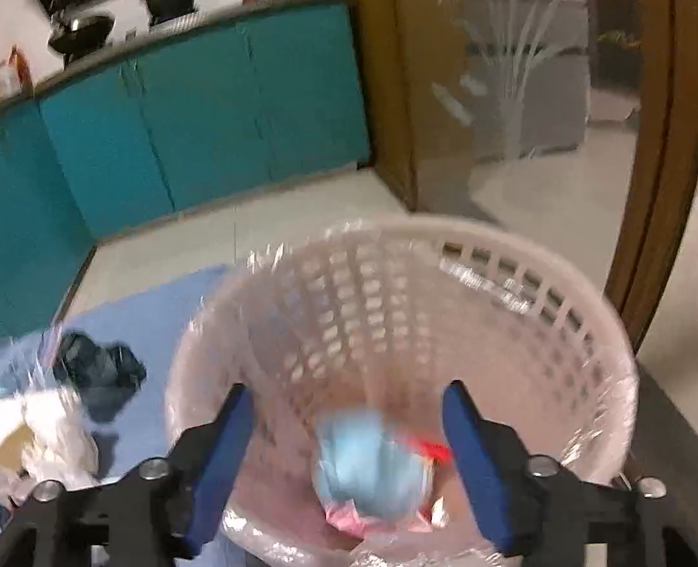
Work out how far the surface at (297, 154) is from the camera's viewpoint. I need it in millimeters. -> approximately 1532 mm
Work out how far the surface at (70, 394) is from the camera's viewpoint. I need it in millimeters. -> approximately 217 mm
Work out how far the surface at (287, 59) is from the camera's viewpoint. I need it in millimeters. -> approximately 1295 mm
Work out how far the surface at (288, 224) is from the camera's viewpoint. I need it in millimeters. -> approximately 1376 mm
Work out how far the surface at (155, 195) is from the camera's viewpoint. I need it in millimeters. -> approximately 1464 mm
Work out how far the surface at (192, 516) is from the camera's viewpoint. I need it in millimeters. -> approximately 66 mm
